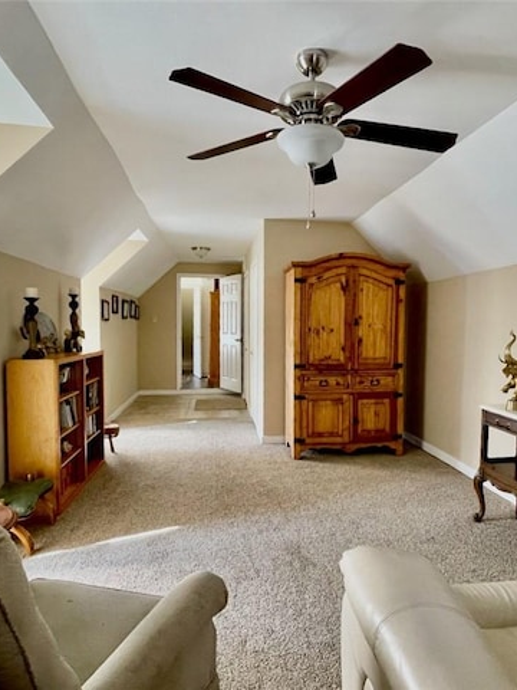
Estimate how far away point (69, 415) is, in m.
3.420
